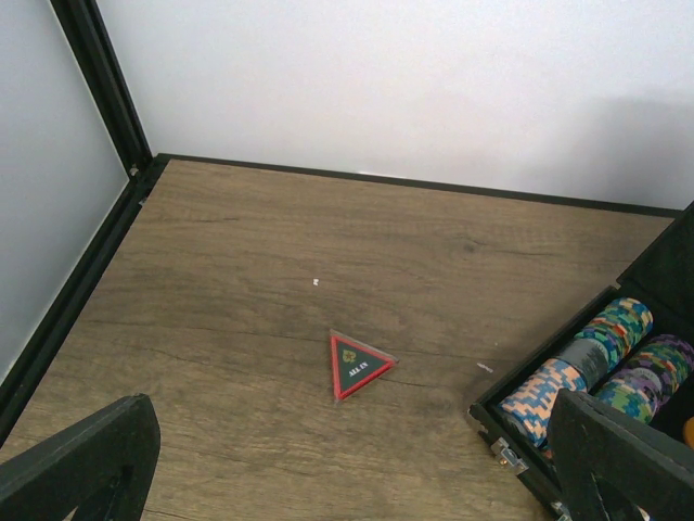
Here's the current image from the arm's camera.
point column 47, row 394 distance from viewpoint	0.349 m
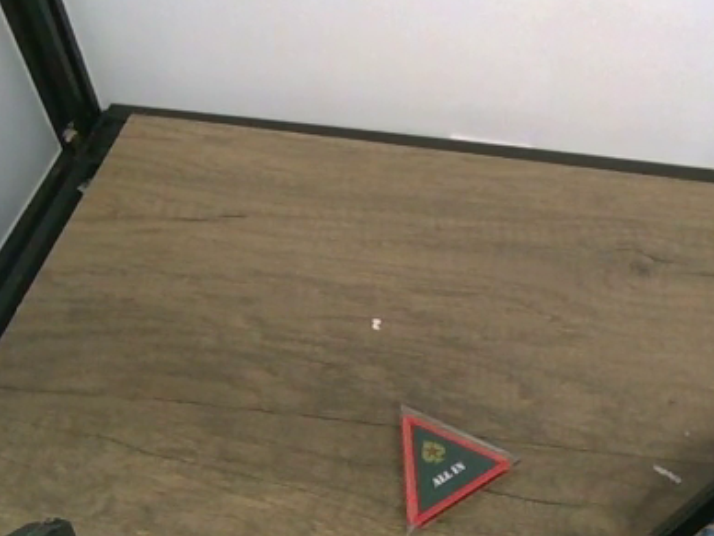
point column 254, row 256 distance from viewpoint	0.470 m
